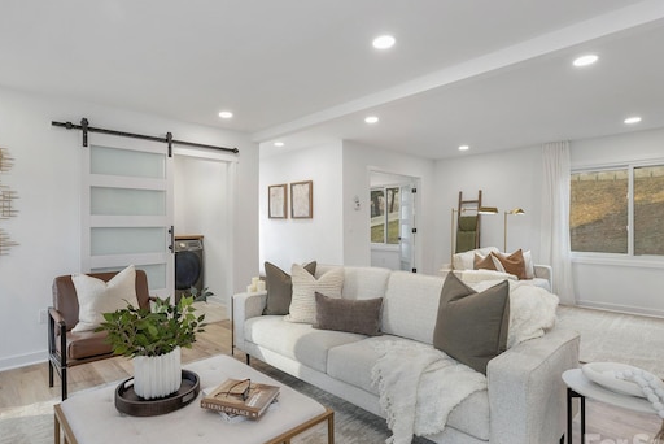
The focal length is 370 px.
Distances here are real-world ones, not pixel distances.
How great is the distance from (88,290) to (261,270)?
3510 mm

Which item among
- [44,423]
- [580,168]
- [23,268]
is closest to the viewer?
[44,423]

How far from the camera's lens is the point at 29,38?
2296 mm

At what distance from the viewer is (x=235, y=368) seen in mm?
1962

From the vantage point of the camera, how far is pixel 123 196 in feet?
12.2

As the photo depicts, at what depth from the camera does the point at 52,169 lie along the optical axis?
3249 mm

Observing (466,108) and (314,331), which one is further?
(466,108)

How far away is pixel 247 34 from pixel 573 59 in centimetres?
240

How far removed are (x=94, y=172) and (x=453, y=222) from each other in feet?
17.8

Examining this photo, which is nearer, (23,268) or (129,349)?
(129,349)

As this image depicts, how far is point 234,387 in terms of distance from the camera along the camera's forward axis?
1604 millimetres

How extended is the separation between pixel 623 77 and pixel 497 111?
3.63 ft

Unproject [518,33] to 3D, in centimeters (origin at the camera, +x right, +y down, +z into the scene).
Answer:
(118, -120, 252)

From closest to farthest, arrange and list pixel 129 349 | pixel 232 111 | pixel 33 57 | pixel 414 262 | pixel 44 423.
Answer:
pixel 129 349, pixel 44 423, pixel 33 57, pixel 232 111, pixel 414 262

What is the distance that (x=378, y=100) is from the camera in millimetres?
3491

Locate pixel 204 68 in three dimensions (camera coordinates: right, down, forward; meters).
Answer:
(-1.01, -1.20, 2.86)

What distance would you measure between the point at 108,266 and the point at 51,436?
1841 mm

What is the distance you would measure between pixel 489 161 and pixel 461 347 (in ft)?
17.9

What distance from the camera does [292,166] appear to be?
6.12 m

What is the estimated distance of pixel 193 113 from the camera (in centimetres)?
396

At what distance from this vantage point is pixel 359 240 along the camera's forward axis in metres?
5.66

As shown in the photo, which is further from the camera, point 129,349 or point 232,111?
point 232,111

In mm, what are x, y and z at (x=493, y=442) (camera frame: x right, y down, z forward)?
(691, 953, 1636)
